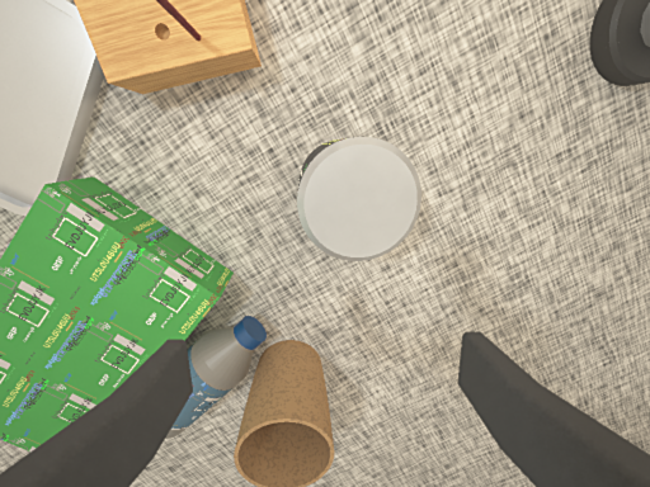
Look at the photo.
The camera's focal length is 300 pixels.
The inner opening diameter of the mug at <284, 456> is 7 cm.
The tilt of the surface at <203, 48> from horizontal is 0 deg.
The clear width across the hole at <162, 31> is 1 cm.
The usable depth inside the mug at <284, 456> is 10 cm.
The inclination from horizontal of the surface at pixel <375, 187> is 0 deg.
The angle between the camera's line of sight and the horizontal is 71 deg.
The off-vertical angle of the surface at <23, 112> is 90 deg.
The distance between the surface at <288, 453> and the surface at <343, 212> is 25 cm.
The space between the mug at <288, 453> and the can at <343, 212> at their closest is 14 cm.
